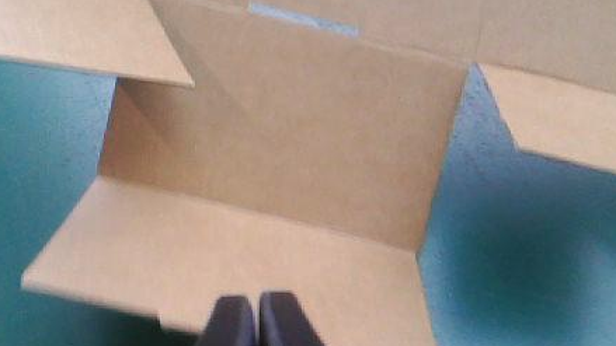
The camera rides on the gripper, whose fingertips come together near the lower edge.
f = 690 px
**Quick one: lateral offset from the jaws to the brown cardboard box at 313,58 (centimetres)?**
3.2 cm to the right

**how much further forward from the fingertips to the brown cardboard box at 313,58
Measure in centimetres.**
22.9 cm

